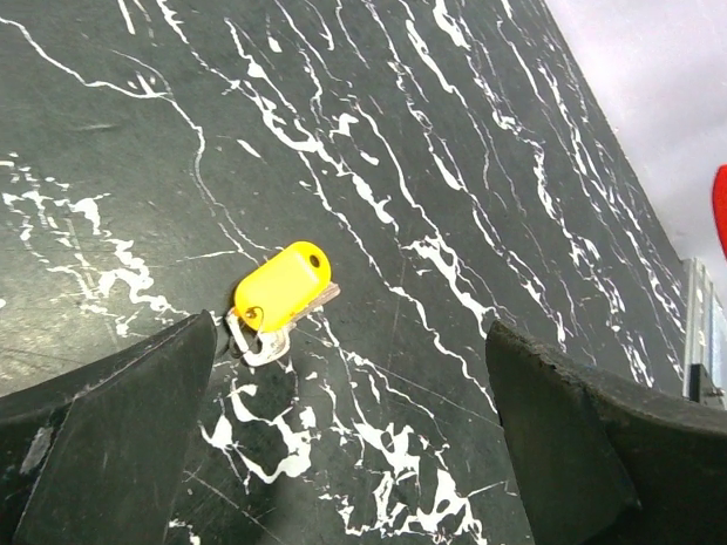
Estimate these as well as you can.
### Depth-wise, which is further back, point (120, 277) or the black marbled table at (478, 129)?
black marbled table at (478, 129)

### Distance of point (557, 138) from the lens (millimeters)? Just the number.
411

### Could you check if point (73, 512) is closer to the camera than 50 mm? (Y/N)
N.

